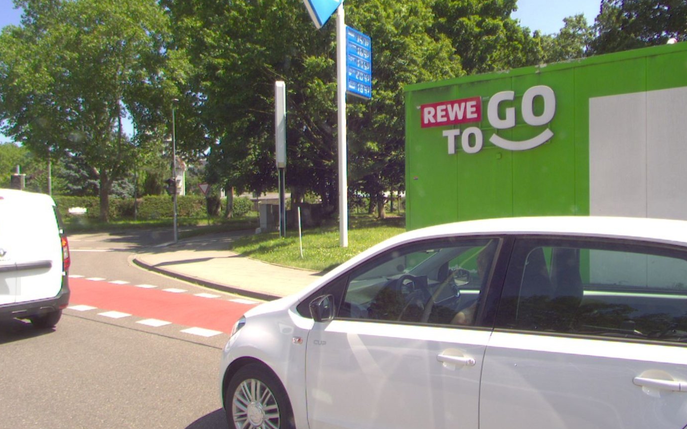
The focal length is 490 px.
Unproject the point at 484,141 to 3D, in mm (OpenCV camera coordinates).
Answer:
(2687, -1341, 9106)

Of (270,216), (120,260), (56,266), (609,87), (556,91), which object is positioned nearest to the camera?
(56,266)

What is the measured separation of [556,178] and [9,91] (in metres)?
40.8

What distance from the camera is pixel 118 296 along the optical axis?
9.13 metres

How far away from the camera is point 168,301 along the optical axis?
854 centimetres

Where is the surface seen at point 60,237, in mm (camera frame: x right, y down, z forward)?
(-3583, 276, 6520)

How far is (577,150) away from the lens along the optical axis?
8184 mm

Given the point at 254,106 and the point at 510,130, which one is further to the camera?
the point at 254,106

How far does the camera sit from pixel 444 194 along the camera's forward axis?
9.70 m

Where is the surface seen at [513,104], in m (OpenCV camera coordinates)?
(3.16, -1.96, 8.83)

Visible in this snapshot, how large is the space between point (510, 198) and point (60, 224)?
7.14m

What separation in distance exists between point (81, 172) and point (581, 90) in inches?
2342

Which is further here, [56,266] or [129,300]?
[129,300]

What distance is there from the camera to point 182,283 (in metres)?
10.9

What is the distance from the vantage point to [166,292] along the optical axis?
378 inches

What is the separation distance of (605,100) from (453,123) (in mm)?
2733

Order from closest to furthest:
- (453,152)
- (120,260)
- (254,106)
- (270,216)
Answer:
(453,152)
(120,260)
(254,106)
(270,216)

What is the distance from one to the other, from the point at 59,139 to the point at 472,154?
140 ft

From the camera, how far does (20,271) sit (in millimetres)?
6107

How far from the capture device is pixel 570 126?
8239 mm

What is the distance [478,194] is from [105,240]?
21.7 m

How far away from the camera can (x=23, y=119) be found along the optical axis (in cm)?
4155
